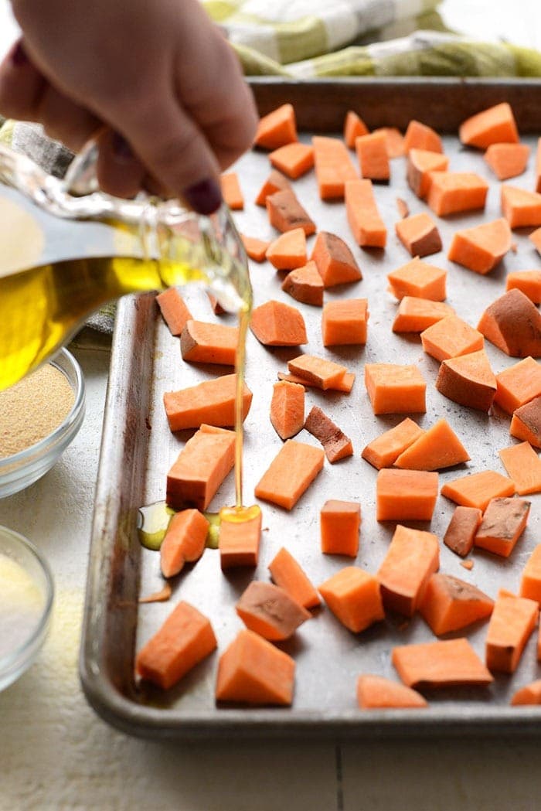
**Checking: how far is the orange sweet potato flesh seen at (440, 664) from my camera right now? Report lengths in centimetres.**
About 52.9 centimetres

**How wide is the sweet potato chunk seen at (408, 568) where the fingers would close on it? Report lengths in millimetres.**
About 18 millimetres

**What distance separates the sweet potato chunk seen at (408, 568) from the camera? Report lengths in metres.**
About 0.562 metres

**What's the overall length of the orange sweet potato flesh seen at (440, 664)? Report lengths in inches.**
About 1.3 inches

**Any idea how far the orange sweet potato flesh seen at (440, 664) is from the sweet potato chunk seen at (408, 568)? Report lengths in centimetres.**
About 4.4 centimetres

